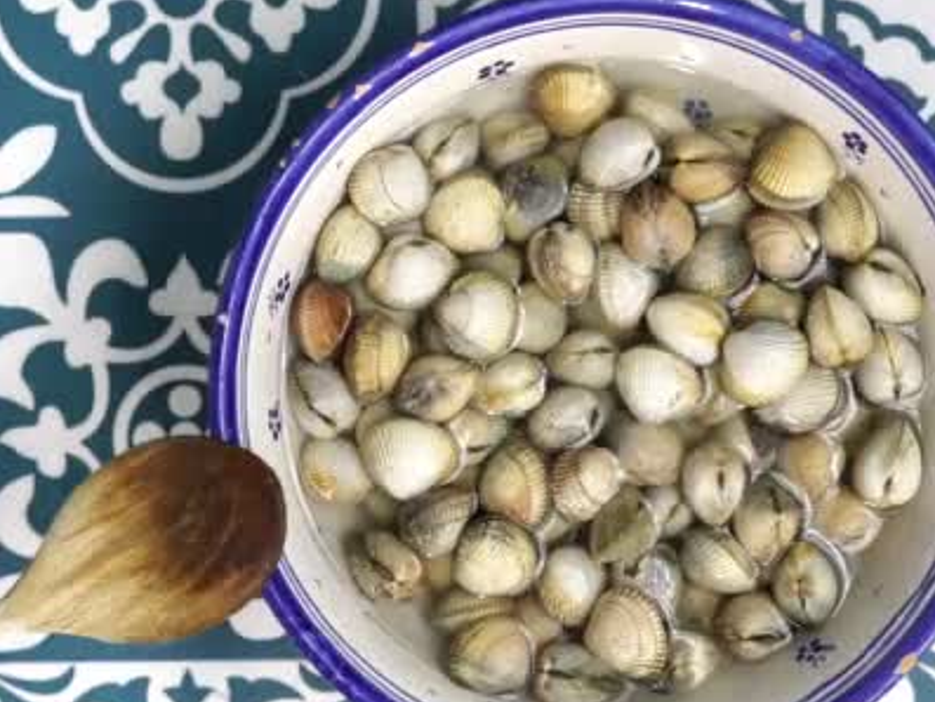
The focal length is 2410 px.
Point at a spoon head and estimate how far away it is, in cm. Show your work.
Pixel: (156, 545)
Endpoints: (10, 613), (279, 486)
Size in the image = √((279 - 10)² + (613 - 486)²) = 297 px
Actual size ≈ 7.9 cm
Distance = focal length × actual size / size in the image = 2410 × 7.9 / 297 = 64.1 cm
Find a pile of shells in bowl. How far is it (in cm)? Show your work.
Pixel: (606, 385)
Endpoints: (300, 290), (917, 484)
Size in the image = √((917 - 300)² + (484 - 290)²) = 647 px
Actual size ≈ 18.8 cm
Distance = focal length × actual size / size in the image = 2410 × 18.8 / 647 = 70.0 cm
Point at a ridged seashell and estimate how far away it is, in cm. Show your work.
Pixel: (408, 455)
Endpoints: (361, 453), (458, 458)
Size in the image = √((458 - 361)² + (458 - 453)²) = 97 px
Actual size ≈ 2.8 cm
Distance = focal length × actual size / size in the image = 2410 × 2.8 / 97 = 69.6 cm
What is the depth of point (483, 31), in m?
0.658
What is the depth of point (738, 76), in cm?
68.8
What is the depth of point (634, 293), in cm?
70.3
